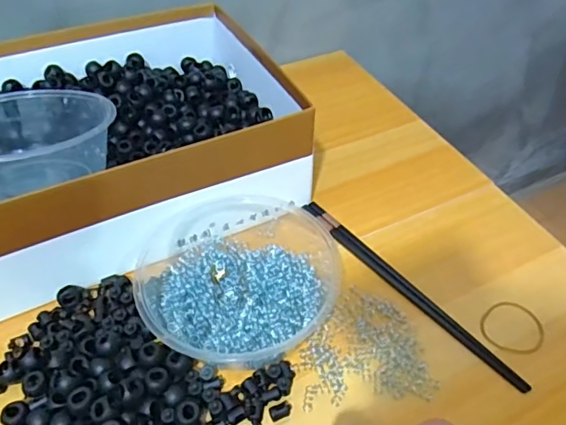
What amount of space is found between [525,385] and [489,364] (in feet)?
0.091

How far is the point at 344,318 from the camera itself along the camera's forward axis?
407 mm

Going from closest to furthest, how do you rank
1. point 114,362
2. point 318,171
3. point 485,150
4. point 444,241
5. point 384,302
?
1. point 114,362
2. point 384,302
3. point 444,241
4. point 318,171
5. point 485,150

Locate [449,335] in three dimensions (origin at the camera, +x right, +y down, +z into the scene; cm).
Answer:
(12.9, 9.5, 39.5)

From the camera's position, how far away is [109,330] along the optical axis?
387mm

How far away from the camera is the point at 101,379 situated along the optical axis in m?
0.360

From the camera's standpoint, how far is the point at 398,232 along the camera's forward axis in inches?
18.65

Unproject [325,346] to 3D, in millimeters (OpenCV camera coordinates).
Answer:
(32, 101, 391)

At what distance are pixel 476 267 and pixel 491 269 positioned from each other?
1.2cm

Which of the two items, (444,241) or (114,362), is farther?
(444,241)

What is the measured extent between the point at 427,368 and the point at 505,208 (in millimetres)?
203

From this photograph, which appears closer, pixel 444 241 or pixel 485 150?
pixel 444 241

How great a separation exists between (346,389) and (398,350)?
1.97 inches

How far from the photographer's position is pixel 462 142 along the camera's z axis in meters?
0.976

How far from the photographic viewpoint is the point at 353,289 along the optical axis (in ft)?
1.398

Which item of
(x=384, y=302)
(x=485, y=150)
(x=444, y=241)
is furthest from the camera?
(x=485, y=150)

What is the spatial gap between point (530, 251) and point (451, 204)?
0.274 feet

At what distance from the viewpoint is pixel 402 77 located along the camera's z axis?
779mm

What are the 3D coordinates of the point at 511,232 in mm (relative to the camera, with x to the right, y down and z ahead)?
(214, 19, 475)

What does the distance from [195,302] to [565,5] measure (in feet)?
2.808

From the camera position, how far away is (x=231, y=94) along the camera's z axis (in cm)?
54.1

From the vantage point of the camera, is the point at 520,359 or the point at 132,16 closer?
the point at 520,359

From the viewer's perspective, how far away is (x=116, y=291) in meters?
0.420
